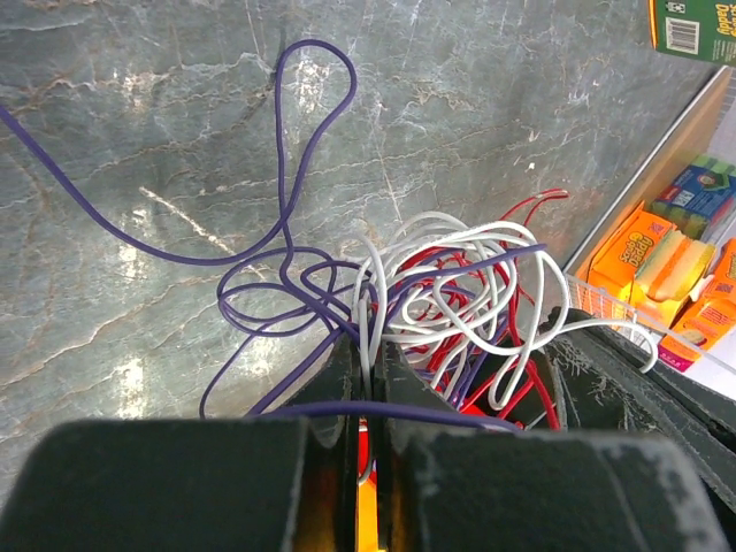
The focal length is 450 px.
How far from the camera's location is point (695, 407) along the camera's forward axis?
5.85 inches

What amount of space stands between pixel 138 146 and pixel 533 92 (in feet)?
0.74

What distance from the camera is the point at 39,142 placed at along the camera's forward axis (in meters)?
0.12

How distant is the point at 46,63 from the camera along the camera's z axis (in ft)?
0.38

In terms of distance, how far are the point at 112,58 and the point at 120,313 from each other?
0.09 metres

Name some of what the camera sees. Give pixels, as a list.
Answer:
- purple cable (316, 44)

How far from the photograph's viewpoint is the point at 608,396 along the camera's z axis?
6.09 inches

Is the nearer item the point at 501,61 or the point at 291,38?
the point at 291,38

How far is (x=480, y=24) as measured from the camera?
0.21 meters

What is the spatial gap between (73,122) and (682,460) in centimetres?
15.2

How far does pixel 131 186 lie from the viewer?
0.14 m

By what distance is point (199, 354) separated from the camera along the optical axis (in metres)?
0.20

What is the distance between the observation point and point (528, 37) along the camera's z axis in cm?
24.1

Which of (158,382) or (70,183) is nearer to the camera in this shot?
(70,183)

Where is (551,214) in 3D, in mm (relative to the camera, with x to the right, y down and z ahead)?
(149, -53, 380)

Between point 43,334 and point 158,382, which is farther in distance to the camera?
point 158,382

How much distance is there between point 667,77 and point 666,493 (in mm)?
488

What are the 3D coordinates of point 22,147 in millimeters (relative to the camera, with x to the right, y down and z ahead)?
(-95, -35, 120)
